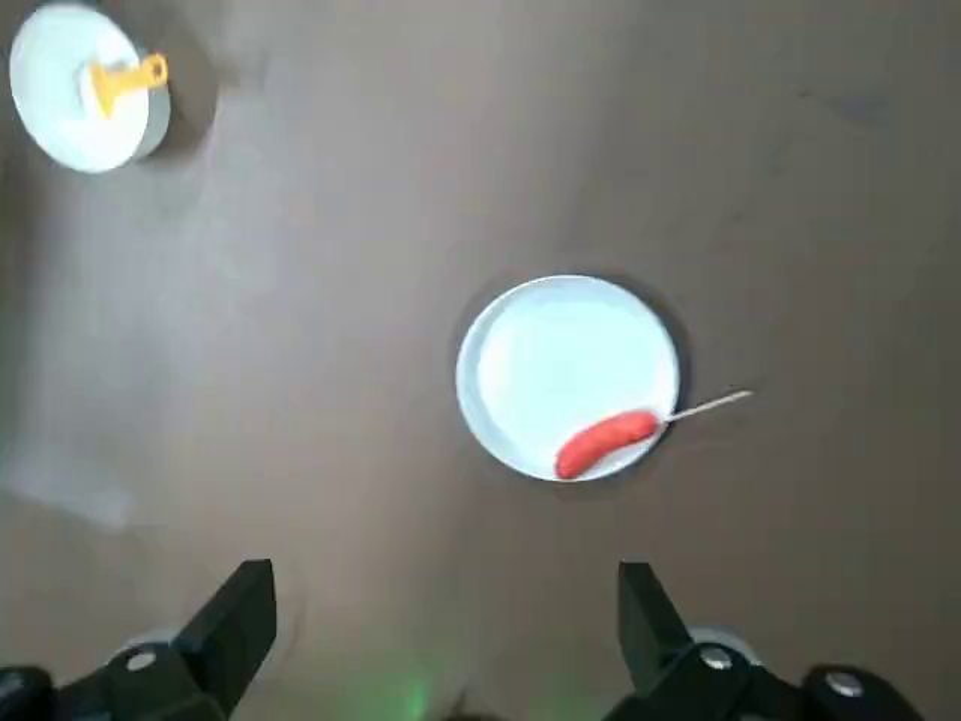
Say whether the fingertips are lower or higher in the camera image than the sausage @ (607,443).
The fingertips are lower in the camera image.
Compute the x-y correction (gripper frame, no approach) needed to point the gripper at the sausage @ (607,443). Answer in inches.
Move 4.4 in right and 2.0 in down.
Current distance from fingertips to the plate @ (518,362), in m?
That's about 0.355 m.
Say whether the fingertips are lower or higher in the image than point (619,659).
In the image, the fingertips appear higher than point (619,659).
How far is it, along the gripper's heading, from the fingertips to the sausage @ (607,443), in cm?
32.9 cm more.
